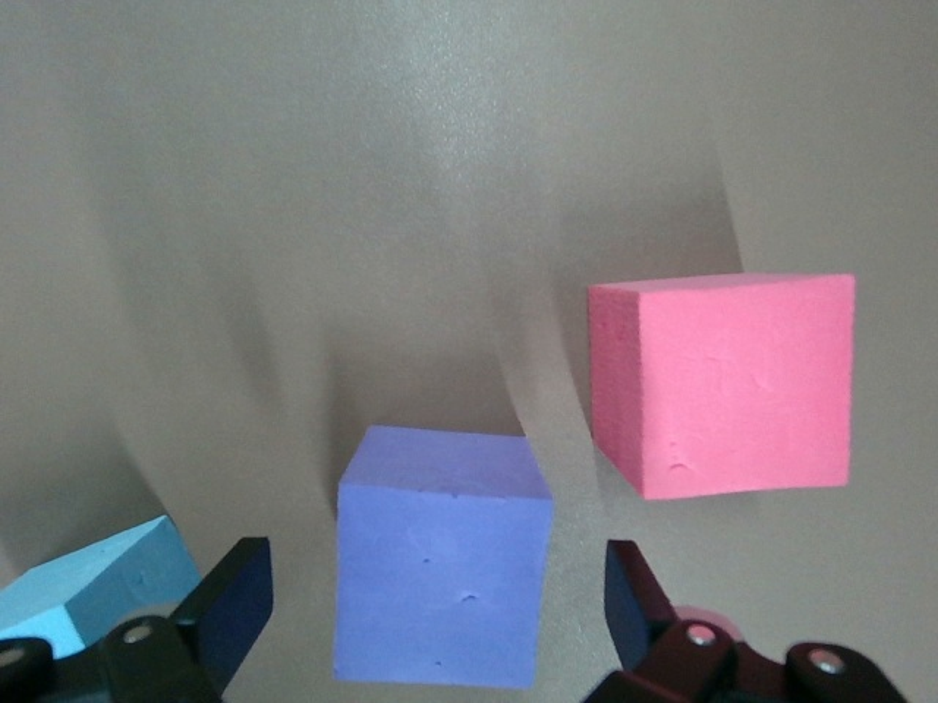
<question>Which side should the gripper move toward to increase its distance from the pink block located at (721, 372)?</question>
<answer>Left</answer>
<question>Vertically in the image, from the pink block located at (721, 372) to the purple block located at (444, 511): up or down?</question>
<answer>Down</answer>
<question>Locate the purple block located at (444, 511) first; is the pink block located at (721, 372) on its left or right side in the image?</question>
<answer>Right</answer>
